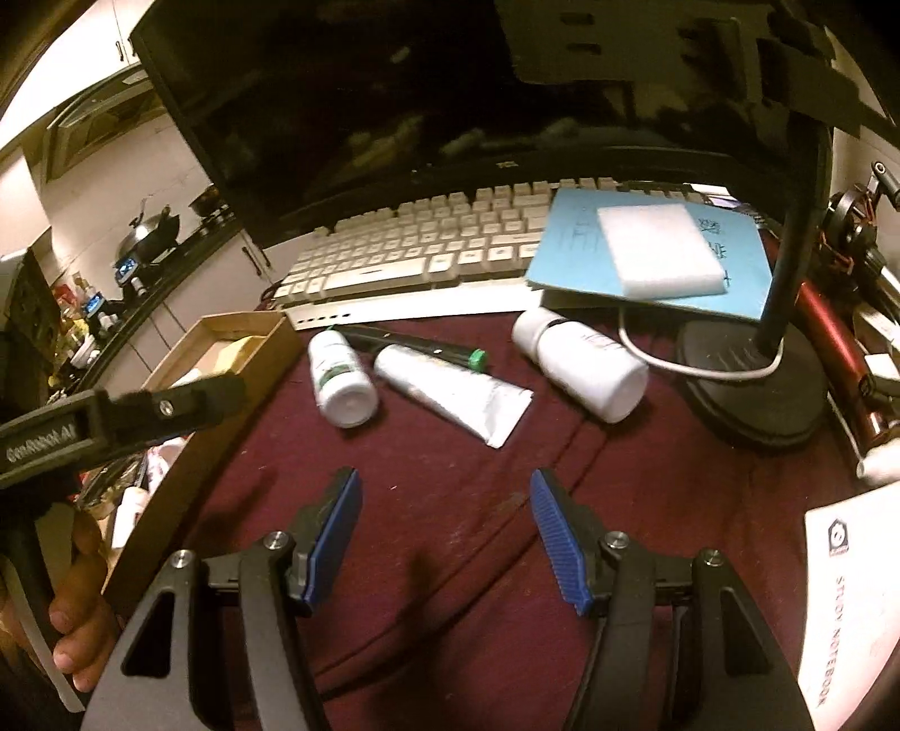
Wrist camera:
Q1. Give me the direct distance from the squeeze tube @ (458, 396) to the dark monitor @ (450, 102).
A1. 0.260 meters

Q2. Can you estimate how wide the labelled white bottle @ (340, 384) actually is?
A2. 0.034 meters

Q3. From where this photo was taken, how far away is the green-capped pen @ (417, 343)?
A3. 0.224 meters

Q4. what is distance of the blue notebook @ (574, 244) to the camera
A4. 0.214 meters

